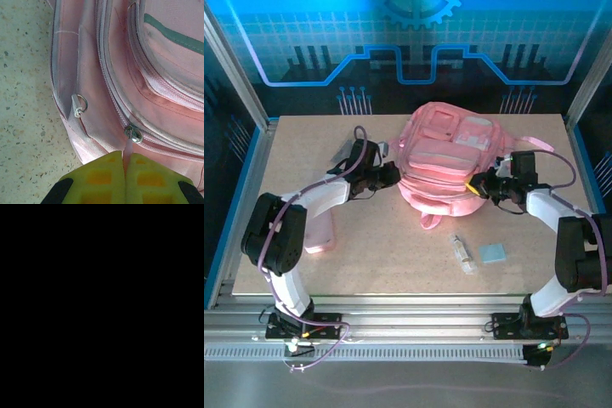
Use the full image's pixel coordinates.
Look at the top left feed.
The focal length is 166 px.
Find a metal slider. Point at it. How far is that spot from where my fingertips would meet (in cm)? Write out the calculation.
Where the fingertips would meet: pixel (125, 162), depth: about 9.3 cm
Metal slider: pixel (134, 134), depth: about 11.5 cm
Ahead = object depth - fingertip depth = 11.5 - 9.3 = 2.2 cm
Right of the fingertips: about 0.7 cm
Down from the fingertips: about -1.2 cm
Total distance = sqrt(ahead^2 + right^2 + down^2) = sqrt(2.2^2 + 0.7^2 + (-1.2)^2) = 2.6 cm
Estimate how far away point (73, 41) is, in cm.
14.3
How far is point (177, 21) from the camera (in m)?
0.17
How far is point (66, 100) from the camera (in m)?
0.14
